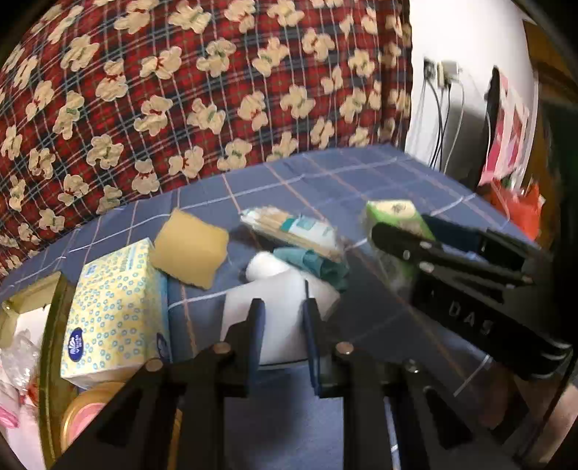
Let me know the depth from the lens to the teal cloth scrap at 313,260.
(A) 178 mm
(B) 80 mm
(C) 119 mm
A
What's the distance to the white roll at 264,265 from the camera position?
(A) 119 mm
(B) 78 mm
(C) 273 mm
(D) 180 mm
D
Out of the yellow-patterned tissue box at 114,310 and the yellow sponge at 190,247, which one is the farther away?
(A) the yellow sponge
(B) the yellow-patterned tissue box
A
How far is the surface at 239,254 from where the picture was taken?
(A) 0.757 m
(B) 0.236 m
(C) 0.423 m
B
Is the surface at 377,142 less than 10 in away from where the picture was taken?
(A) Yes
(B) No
B
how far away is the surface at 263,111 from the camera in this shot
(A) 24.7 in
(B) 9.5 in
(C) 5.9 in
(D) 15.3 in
D
